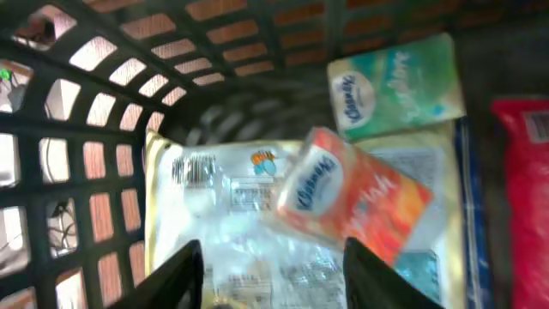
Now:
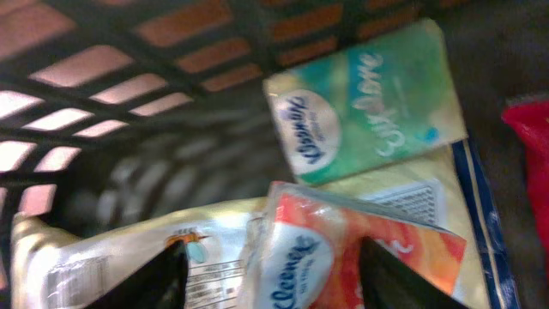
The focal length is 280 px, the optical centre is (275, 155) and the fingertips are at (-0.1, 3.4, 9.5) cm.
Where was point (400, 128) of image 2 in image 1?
[417, 103]
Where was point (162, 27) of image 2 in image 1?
[280, 14]
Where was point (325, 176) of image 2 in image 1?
[361, 133]
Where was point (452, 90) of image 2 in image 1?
[456, 82]
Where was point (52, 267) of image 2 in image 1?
[179, 158]
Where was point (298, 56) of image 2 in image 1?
[355, 48]
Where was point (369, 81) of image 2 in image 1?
[399, 69]
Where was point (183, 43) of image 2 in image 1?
[289, 26]
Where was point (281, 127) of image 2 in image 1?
[335, 96]
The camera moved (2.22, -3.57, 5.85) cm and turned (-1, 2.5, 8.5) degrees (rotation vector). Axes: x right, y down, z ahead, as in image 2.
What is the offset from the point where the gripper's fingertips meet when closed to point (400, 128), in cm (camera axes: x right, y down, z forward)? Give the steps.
In image 1: (417, 103)
Lens distortion: small
Corrected for the turn = (417, 103) rotated by (1, -2.5, -8.5) degrees = (393, 80)
Disparity in y = 80 - 128 = -48 px
Pixels from centre = 80 - 155 = -75 px
Depth = (focal length * move down - pixels from centre * move ahead) / disparity = (280 * (-3.57) - (-75) * 5.85) / (-48) = (-999.6 - (-438.75)) / (-48) = -560.85 / (-48) = 11.7 cm
Right of the camera = (x - centre x) * depth / focal length = (400 - 275) * 11.7 / 280 = 5.2 cm
Down from the camera = (y - centre y) * depth / focal length = (128 - 155) * 11.7 / 280 = -1.1 cm
From the fingertips = (right, down, depth) - fingertips = (5.2, -1.1, 11.7) - (-0.1, 3.4, 9.5) = (5.3, -4.5, 2.2) cm
Between the fingers? no
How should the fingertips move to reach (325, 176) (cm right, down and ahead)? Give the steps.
In image 1: (361, 133)
Lens distortion: small
Corrected for the turn = (361, 133) rotated by (1, -2.5, -8.5) degrees = (344, 117)
Disparity in y = 117 - 176 = -59 px
Pixels from centre = 117 - 155 = -38 px
Depth = (focal length * move down - pixels from centre * move ahead) / disparity = (280 * (-3.57) - (-38) * 5.85) / (-59) = (-999.6 - (-222.3)) / (-59) = -777.3 / (-59) = 13.2 cm
Right of the camera = (x - centre x) * depth / focal length = (325 - 275) * 13.2 / 280 = 2.4 cm
Down from the camera = (y - centre y) * depth / focal length = (176 - 155) * 13.2 / 280 = 1.0 cm
From the fingertips = (right, down, depth) - fingertips = (2.4, 1.0, 13.2) - (-0.1, 3.4, 9.5) = (2.5, -2.4, 3.7) cm
Between the fingers? no
